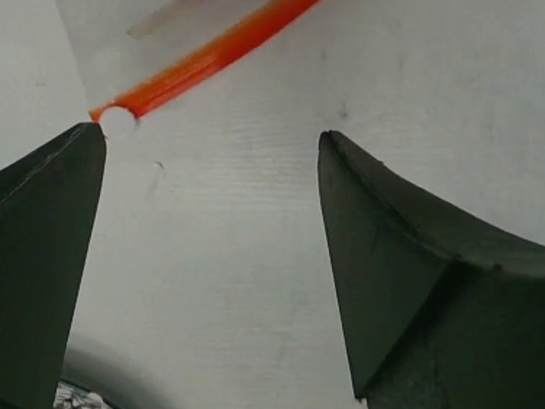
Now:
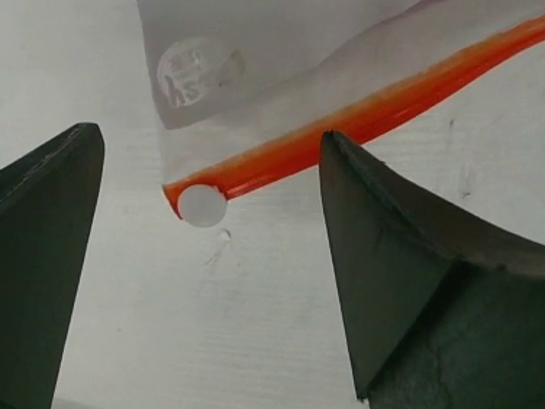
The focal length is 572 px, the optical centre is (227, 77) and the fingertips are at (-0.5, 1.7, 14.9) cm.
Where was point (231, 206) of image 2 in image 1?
[141, 125]
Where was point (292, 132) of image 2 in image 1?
[177, 61]
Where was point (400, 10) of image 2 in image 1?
out of view
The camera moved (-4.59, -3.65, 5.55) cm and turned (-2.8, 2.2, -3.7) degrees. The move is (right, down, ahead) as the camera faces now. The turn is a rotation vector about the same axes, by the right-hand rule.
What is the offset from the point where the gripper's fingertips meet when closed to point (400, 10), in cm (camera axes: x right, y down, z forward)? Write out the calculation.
Match in image 1: out of view, so can't triangulate
Estimated depth ≈ 14.3 cm
Right of the camera = (x - centre x) · depth / focal length = (400 - 227) · 14.3 / 572 = 4.3 cm
Down from the camera = (y - centre y) · depth / focal length = (10 - 77) · 14.3 / 572 = -1.7 cm
From the fingertips = (right, down, depth) - fingertips = (4.3, -1.7, 14.3) - (-0.5, 1.7, 14.9) = (4.8, -3.4, -0.6) cm
Is that point where the fingertips would close? no
